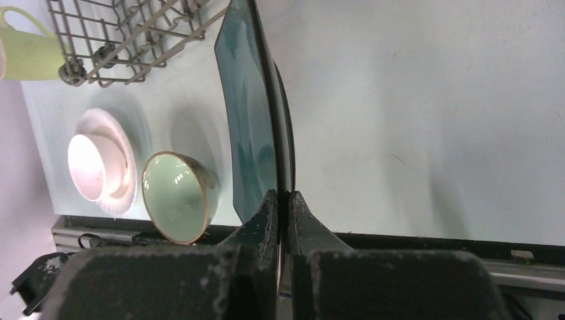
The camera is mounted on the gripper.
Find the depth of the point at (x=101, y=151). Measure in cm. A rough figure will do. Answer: approximately 44 cm
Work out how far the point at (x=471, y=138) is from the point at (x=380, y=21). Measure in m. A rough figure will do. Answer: approximately 0.13 m
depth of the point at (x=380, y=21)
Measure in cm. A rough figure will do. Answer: approximately 26 cm
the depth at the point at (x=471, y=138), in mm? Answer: approximately 240 mm
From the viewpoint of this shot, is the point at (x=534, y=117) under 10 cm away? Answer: no
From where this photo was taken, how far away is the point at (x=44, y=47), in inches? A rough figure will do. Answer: approximately 19 in
